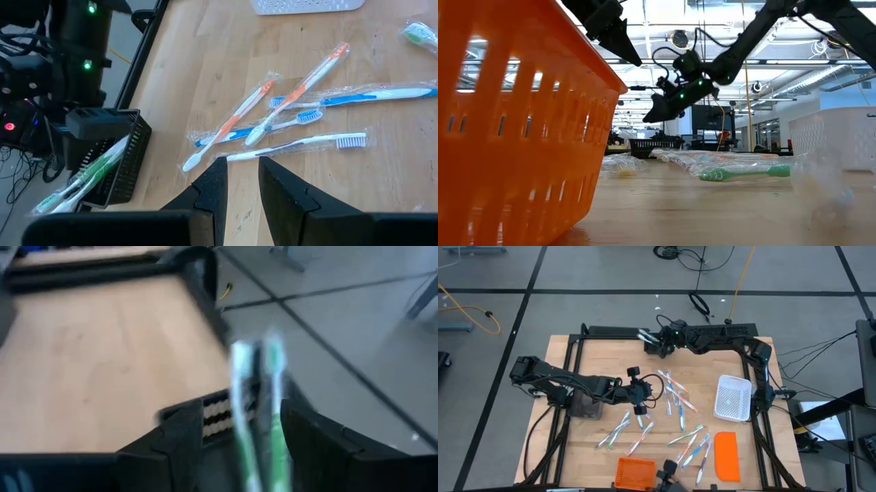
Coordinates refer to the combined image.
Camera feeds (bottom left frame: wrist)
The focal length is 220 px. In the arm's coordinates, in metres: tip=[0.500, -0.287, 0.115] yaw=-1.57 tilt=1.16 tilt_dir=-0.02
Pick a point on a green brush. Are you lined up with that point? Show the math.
Green brush: pixel (274, 410)
Going straight down, the gripper lands at: (227, 480)
Error right in the image ≈ 0.033 m
Error up in the image ≈ 0.036 m
Image right, in the arm's axes = (cos(yaw), sin(yaw)) = (cos(-1.57), sin(-1.57)) = (0.001, -1.000)
Image up, in the arm's axes = (-sin(yaw), cos(yaw)) = (1.000, 0.001)
Move = error right * image right + error up * image up = 0.033 * (0.001, -1.000) + 0.036 * (1.000, 0.001) = (0.036, -0.033) m
Target = tip + move = (0.500, -0.287) + (0.036, -0.033) = (0.536, -0.320) m
Length of the move = sqrt(0.036^2 + (-0.033)^2) = 0.049 m
Lined up (within 0.02 m)? 0.049 >= 0.02, so no
